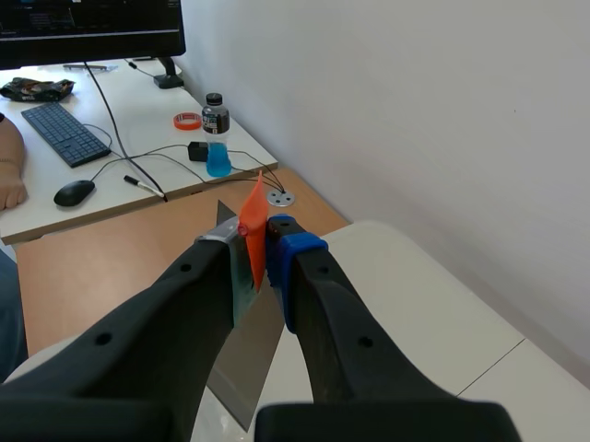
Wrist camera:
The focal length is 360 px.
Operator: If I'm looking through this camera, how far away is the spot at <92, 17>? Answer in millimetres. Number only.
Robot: 1060
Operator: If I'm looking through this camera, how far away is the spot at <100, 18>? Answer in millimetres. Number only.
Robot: 1071
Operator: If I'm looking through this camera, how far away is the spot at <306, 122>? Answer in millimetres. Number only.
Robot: 943
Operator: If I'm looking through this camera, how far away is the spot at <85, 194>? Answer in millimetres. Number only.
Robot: 888
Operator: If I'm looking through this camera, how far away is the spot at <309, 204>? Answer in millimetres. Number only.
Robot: 961
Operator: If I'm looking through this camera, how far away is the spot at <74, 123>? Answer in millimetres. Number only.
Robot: 1126
